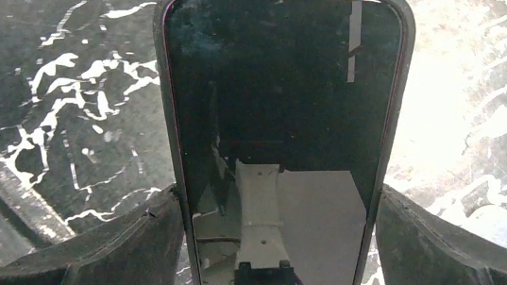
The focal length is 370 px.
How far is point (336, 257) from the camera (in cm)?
14.9
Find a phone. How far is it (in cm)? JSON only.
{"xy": [282, 71], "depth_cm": 11.0}
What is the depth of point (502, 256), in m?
0.078
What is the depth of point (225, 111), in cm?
11.7
